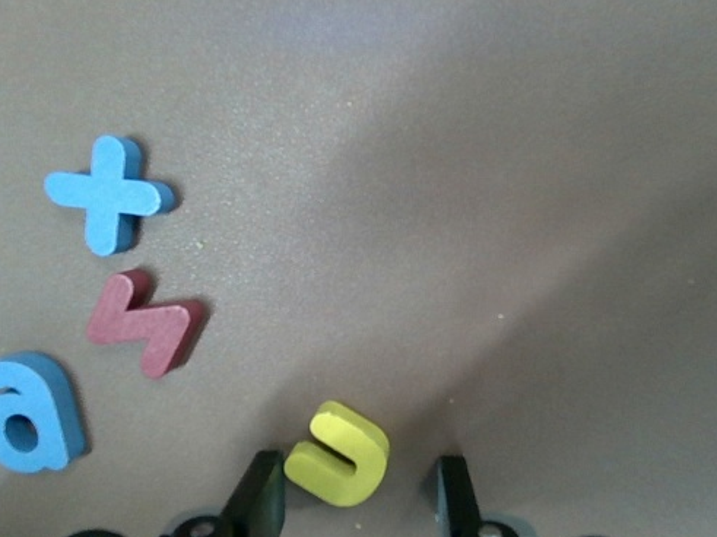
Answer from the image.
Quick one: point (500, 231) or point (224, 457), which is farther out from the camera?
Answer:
point (224, 457)
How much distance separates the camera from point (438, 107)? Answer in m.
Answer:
Depth: 0.138 metres.
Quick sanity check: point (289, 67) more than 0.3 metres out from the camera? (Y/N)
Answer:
N.
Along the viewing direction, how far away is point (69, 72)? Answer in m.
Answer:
I'd estimate 0.152 metres.
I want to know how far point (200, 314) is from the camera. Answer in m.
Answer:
0.155 metres from the camera.
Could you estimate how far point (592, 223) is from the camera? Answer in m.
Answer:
Roughly 0.137 metres.
